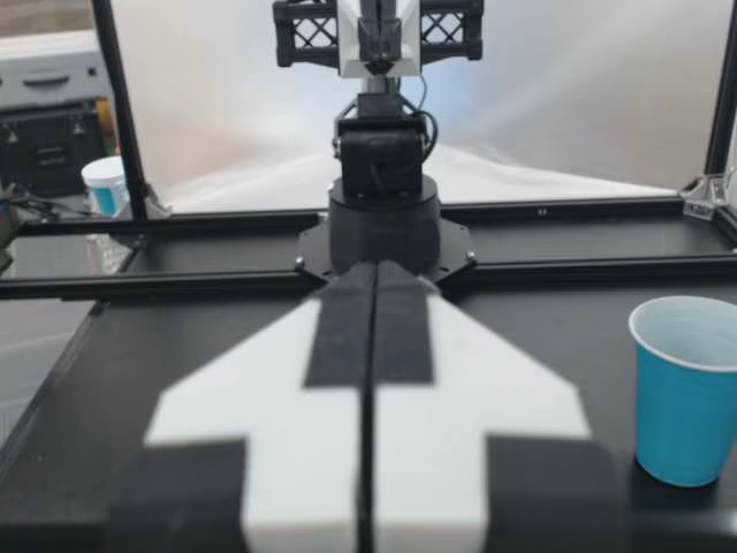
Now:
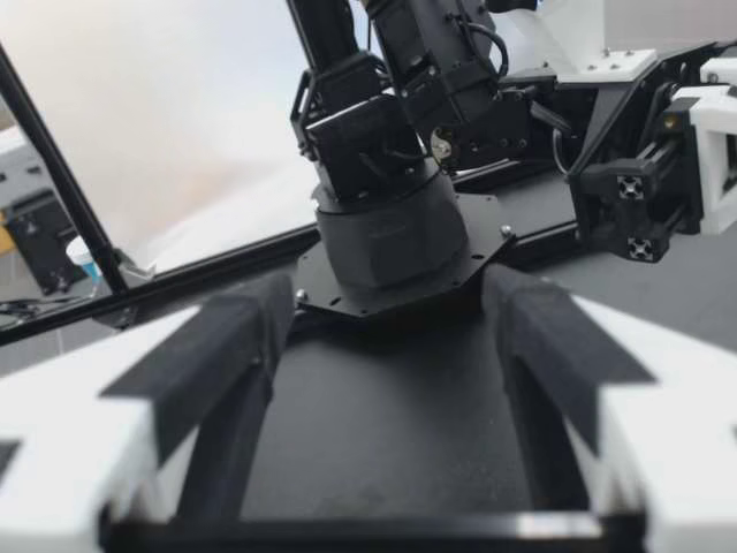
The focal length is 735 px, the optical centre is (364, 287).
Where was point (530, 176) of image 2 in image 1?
[497, 220]
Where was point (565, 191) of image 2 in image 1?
[522, 239]
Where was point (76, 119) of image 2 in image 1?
[149, 69]
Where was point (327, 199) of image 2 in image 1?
[341, 192]
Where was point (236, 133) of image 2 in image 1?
[273, 117]
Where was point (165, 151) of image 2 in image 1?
[211, 115]
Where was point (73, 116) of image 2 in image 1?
[146, 66]
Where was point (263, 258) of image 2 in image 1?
[266, 225]
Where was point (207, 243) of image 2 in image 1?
[221, 200]
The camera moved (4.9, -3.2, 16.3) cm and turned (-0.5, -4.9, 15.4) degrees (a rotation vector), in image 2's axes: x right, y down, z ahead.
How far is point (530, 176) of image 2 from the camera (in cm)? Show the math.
Same point in image 1: (497, 220)
Lens distortion: small
Without the rotation = (497, 220) rotated by (0.5, 4.9, -15.4) degrees = (538, 170)
Parallax in x = 538 - 530 = 8 px, too small to triangulate
Depth ≈ 80.2 cm
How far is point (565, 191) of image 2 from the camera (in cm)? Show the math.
Same point in image 1: (522, 239)
Lens distortion: small
Without the rotation = (522, 239) rotated by (0.5, 4.9, -15.4) degrees = (569, 182)
Parallax in y = 182 - 191 = -9 px, too small to triangulate
Depth ≈ 74.3 cm
